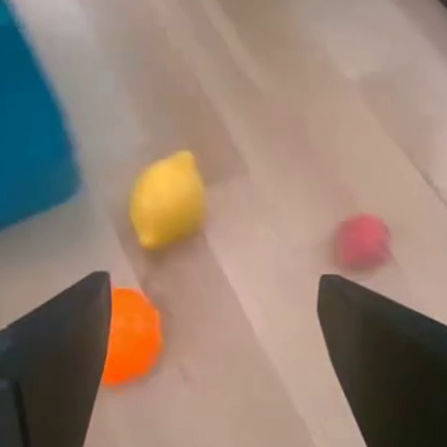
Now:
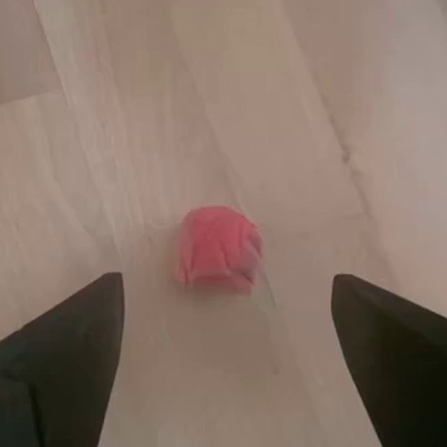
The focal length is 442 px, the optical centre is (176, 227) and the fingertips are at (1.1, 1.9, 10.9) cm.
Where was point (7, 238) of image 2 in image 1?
[237, 252]
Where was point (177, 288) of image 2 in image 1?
[340, 270]
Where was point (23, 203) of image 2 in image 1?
[242, 231]
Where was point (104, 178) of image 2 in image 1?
[282, 213]
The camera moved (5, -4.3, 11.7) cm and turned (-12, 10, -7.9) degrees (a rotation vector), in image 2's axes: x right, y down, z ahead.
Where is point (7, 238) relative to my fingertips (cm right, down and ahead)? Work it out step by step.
In image 1: (237, 252)
Lens distortion: small
Without the rotation = (237, 252) rotated by (12, -10, 7.9) degrees = (162, 162)
Shift in x = 162 - 7 = 155 px
Pixels from centre = 162 - 176 = -14 px
Depth = (focal length * move right - pixels from centre * move ahead) / shift = (442 * 5 - (-14) * 11.7) / 155 = (2210 - (-163.8)) / 155 = 2373.8 / 155 = 15.3 cm
Right of the camera = (x - centre x) * depth / focal length = (7 - 176) * 15.3 / 442 = -5.9 cm
Down from the camera = (y - centre y) * depth / focal length = (238 - 227) * 15.3 / 442 = 0.4 cm
Offset = (right, down, depth) - fingertips = (-5.9, 0.4, 15.3) - (1.1, 1.9, 10.9) = (-7.0, -1.5, 4.4) cm
Would the fingertips close on that exact spot? no
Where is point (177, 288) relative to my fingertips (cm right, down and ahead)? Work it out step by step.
In image 1: (340, 270)
Lens distortion: small
Without the rotation = (340, 270) rotated by (12, -10, 7.9) degrees = (256, 193)
Shift in y = 193 - 288 = -95 px
Pixels from centre = 193 - 227 = -34 px
Depth = (focal length * move down - pixels from centre * move ahead) / shift = (442 * (-4.3) - (-34) * 11.7) / (-95) = (-1900.6 - (-397.8)) / (-95) = -1502.8 / (-95) = 15.8 cm
Right of the camera = (x - centre x) * depth / focal length = (177 - 176) * 15.8 / 442 = 0.0 cm
Down from the camera = (y - centre y) * depth / focal length = (288 - 227) * 15.8 / 442 = 2.2 cm
Offset = (right, down, depth) - fingertips = (0.0, 2.2, 15.8) - (1.1, 1.9, 10.9) = (-1.1, 0.3, 4.9) cm
Would the fingertips close on that exact spot? no
